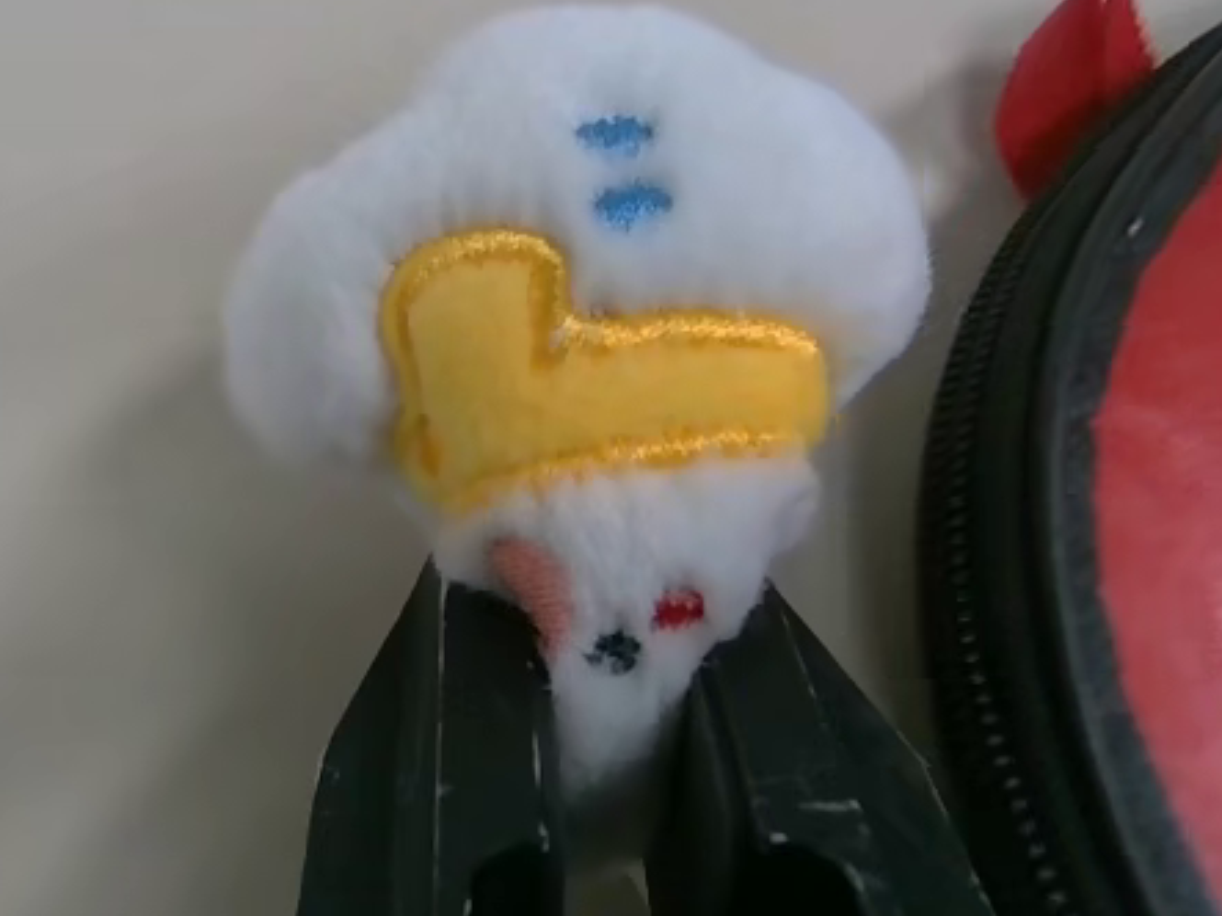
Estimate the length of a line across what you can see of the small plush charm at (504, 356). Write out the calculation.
Actual span ≈ 4.3 cm
Opposite edges: (264, 225), (806, 521)
Span in the image = √((806 − 264)² + (521 − 225)²) = 618 px
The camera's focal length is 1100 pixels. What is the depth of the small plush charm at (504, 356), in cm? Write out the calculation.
Depth = focal length × actual span / span in the image = 1100 × 4.3 / 618 = 7.7 cm
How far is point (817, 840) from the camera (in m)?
0.061
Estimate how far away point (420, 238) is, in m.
0.073
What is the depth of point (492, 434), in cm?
7.2
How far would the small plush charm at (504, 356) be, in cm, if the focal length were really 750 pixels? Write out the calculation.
Depth = focal length × actual span / span in the image = 750 × 4.3 / 618 = 5.2 cm
